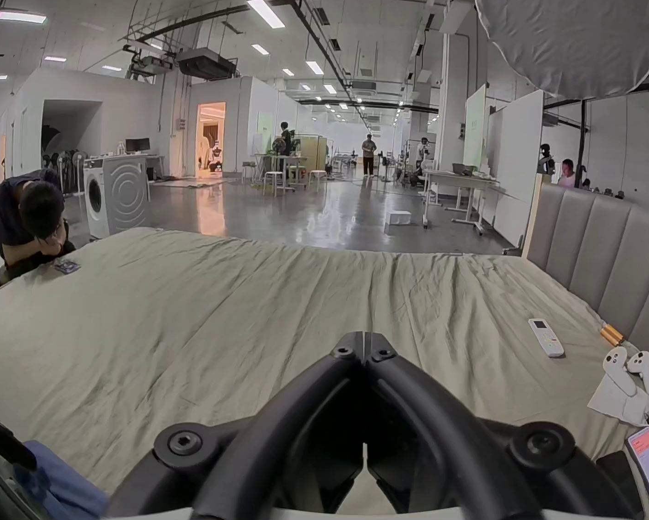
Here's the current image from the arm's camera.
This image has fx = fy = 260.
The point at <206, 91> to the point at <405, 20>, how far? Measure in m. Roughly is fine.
It comes to 5.93m.
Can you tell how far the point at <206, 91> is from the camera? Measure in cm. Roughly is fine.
617cm, roughly.
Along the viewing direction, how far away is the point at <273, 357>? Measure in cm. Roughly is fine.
Estimated at 48cm.
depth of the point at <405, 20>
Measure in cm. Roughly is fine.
446cm or so.
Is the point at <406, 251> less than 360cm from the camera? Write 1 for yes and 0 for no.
1
